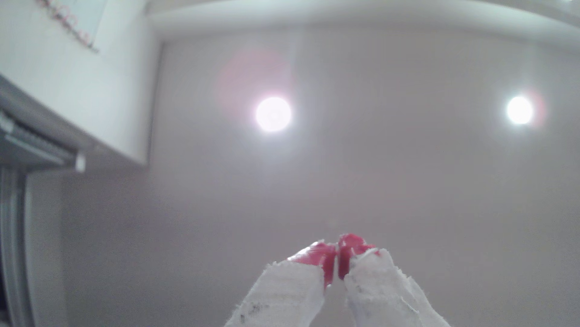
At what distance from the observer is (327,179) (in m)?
0.626

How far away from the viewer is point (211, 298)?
1.991 ft

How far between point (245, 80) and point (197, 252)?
0.320 meters

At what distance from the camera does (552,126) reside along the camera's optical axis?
61.5cm

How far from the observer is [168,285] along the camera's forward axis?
24.11 inches

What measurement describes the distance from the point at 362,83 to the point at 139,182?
449 mm

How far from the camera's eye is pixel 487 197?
1.987 ft

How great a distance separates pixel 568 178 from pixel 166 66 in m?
0.868

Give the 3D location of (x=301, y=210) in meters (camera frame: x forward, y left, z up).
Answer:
(0.621, 0.004, -0.066)

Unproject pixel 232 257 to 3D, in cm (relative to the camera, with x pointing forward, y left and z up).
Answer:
(61.6, 12.4, -14.8)

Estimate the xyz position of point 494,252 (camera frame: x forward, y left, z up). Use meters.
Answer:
(0.590, -0.350, -0.150)

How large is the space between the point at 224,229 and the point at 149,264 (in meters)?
0.167

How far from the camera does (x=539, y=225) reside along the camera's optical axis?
0.591 metres

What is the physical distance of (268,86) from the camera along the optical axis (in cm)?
65.5

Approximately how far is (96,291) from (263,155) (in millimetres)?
450

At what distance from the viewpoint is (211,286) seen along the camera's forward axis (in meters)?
0.610

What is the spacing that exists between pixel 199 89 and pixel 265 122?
0.145m

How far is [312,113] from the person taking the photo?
2.113 feet
